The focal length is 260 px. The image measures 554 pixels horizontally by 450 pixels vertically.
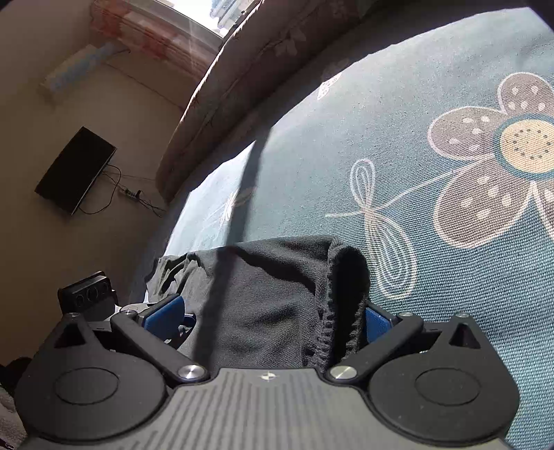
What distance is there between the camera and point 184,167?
1250 millimetres

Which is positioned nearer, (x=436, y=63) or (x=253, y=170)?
(x=436, y=63)

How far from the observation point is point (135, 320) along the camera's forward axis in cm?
8.9

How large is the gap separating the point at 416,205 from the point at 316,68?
47.5 cm

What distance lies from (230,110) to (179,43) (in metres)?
1.872

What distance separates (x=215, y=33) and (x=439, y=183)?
2775 millimetres

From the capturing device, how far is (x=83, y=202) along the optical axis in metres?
1.705

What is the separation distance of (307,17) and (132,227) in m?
1.965

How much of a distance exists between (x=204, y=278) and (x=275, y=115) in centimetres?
36.3

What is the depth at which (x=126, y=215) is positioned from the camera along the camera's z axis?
1.924 metres

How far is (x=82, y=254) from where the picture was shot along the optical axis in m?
1.643

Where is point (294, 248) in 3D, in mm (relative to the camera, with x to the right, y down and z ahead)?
(21, 8, 213)

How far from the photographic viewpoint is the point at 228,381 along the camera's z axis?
0.172ft

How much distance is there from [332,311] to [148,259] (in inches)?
42.45

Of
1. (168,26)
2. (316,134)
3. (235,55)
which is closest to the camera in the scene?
(316,134)

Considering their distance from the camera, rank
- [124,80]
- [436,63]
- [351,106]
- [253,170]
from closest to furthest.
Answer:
[436,63]
[351,106]
[253,170]
[124,80]

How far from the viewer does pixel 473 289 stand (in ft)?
0.291

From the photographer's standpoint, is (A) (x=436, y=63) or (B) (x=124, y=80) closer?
(A) (x=436, y=63)

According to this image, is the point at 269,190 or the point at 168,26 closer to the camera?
the point at 269,190

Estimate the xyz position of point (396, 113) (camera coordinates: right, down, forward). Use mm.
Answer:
(113, -111, 190)

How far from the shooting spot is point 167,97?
7.638 ft

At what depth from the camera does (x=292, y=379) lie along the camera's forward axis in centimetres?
5.4

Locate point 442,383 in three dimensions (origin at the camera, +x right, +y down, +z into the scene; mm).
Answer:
(41, 34, 43)
